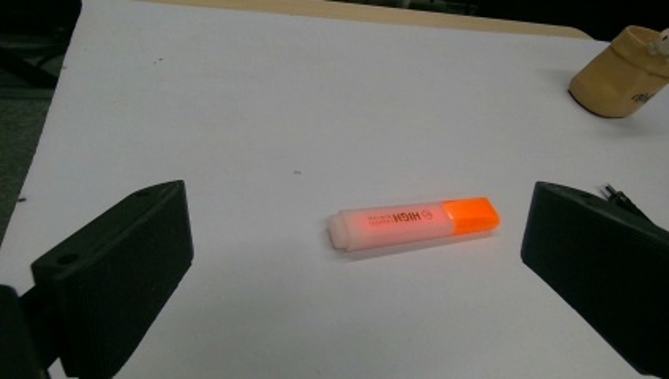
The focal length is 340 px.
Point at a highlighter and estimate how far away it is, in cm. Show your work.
Position in the image: (368, 228)
Edges: (411, 204), (416, 240)
Apparent size = sqrt((416 - 411)^2 + (240 - 204)^2) = 36 px
Physical size: about 2.3 cm
Distance from the camera = focal length * physical size / apparent size = 340 * 2.3 / 36 = 21.7 cm
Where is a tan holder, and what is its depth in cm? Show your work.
Position in the image: (624, 76)
Edges: (603, 51), (648, 98)
Apparent size = sqrt((648 - 603)^2 + (98 - 51)^2) = 65 px
Physical size: about 7.0 cm
Distance from the camera = focal length * physical size / apparent size = 340 * 7.0 / 65 = 36.6 cm
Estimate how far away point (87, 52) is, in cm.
26.7
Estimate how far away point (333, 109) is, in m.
0.292
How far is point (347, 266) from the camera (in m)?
0.201
